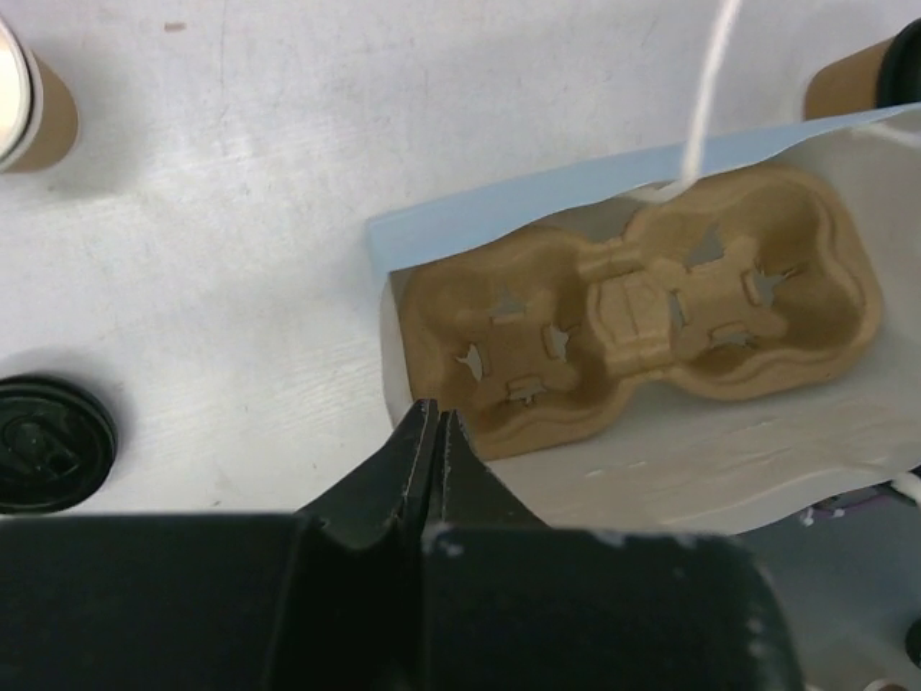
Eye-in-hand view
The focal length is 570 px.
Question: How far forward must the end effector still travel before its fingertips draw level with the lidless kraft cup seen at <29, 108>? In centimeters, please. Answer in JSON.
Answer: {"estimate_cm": 16.2}

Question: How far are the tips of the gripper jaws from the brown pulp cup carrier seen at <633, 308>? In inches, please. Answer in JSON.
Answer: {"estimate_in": 5.9}

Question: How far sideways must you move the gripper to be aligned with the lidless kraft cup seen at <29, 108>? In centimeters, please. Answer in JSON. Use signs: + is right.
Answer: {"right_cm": -19.2}

